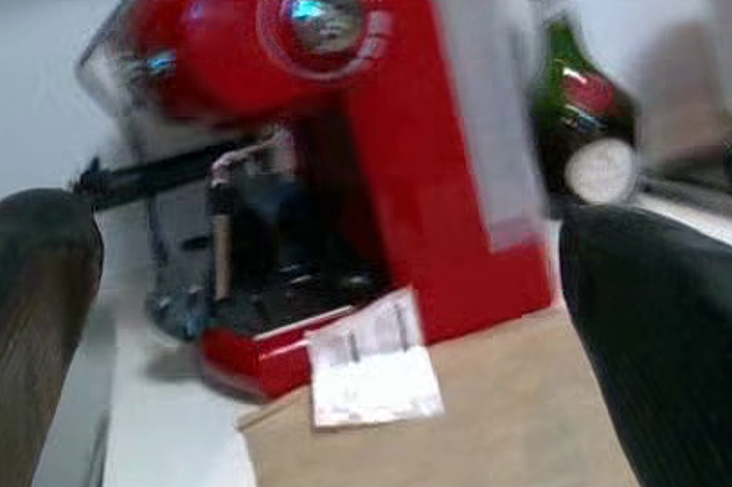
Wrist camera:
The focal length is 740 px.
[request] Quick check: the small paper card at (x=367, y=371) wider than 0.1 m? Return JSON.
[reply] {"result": false}
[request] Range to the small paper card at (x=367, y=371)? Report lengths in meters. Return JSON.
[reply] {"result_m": 0.431}
